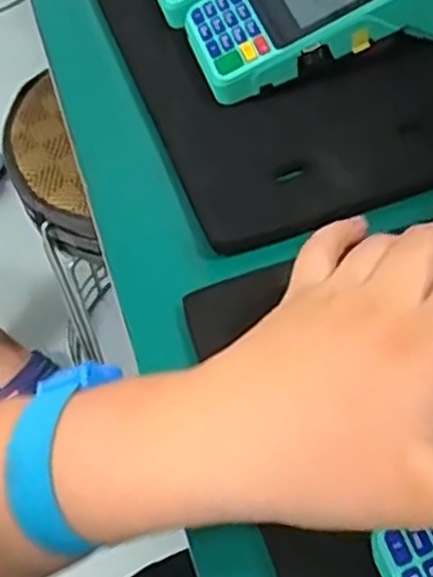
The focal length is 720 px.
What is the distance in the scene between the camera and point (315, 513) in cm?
22.9

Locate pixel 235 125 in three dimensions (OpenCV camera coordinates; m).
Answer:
(0.011, -0.096, 0.421)

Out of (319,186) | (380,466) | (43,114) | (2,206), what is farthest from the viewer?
(2,206)

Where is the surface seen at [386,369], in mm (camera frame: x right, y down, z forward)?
(54, 26, 226)

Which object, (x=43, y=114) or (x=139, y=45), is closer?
(x=139, y=45)

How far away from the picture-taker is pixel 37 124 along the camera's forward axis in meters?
0.796

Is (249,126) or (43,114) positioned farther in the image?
(43,114)

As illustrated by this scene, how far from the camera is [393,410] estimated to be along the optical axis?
223mm

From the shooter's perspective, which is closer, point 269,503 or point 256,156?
point 269,503

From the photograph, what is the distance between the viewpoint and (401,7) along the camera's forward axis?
39.8cm

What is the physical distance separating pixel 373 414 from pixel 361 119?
23.4cm

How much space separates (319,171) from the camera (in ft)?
1.282

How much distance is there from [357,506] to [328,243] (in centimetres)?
11.1

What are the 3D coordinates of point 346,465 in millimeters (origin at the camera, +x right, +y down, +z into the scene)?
(41, 56, 225)

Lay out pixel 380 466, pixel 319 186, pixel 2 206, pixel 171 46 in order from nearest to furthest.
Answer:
pixel 380 466 → pixel 319 186 → pixel 171 46 → pixel 2 206

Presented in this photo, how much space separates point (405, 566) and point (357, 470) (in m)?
0.060

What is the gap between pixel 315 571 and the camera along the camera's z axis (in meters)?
0.259

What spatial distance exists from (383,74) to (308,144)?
0.075 meters

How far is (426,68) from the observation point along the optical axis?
43.4 cm

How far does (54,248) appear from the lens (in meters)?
0.810

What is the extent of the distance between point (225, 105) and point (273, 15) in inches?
2.65

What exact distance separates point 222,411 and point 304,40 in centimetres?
24.5

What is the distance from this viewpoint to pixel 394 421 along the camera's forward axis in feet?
0.730
